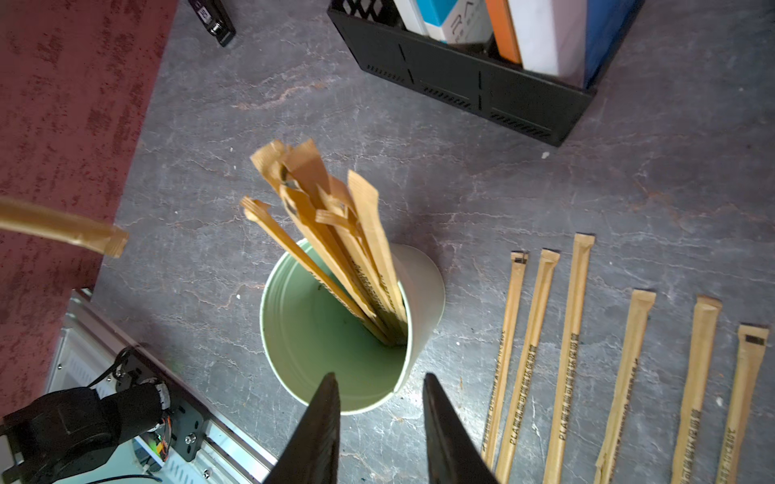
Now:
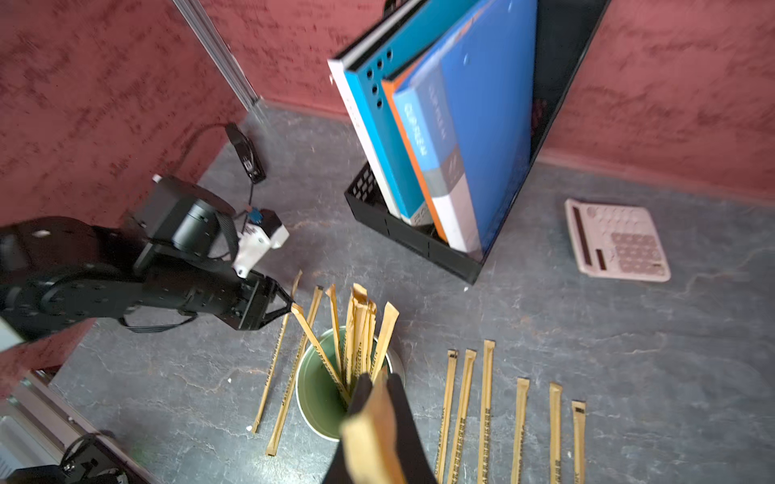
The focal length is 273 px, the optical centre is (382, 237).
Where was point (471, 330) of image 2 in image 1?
[552, 220]
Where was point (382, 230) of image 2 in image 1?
[401, 74]
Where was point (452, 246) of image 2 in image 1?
[528, 66]
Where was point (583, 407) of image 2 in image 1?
[764, 336]
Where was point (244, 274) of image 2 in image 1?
moved
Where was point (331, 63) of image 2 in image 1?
out of view
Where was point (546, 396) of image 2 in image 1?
[686, 316]
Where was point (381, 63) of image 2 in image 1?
out of view
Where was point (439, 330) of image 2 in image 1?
[498, 224]
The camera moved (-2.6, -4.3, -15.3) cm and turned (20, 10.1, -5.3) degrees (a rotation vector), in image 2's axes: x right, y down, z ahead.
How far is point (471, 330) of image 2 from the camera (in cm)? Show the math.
In image 1: (552, 220)
Lens distortion: small
With the camera's turn undone = (552, 220) rotated by (-20, -10.1, 5.3) degrees = (494, 328)
Disparity in x = 494 - 471 = 23 px
Pixels from centre = 494 - 382 = 112 px
Depth = (focal length * move right - pixels from centre * move ahead) / disparity = (273 * (-2.6) - 112 * (-15.3)) / 23 = (-709.8 - (-1713.6)) / 23 = 1003.8 / 23 = 43.6 cm
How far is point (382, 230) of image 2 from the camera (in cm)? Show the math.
In image 1: (401, 74)
Lens distortion: small, but non-square pixels can throw off triangulation
Estimated depth ~ 50.2 cm
